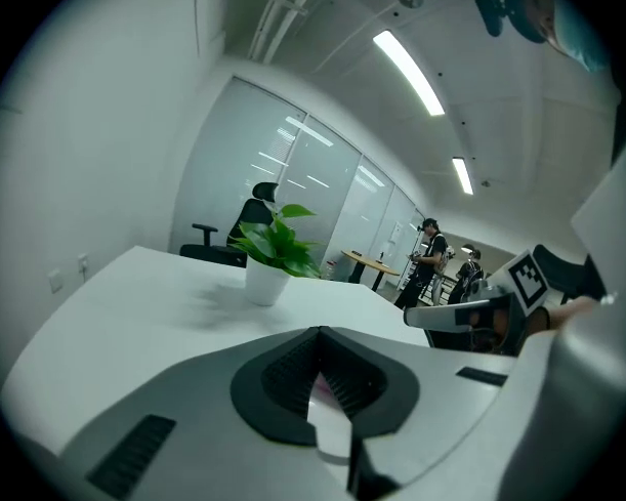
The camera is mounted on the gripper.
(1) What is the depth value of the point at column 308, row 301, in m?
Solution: 0.411 metres
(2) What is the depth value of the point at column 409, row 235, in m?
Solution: 3.660 metres
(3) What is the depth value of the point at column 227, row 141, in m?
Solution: 1.443 metres
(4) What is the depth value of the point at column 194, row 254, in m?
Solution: 1.059 metres
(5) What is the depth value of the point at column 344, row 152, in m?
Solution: 2.176 metres
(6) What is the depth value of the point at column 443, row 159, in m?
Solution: 2.518 metres
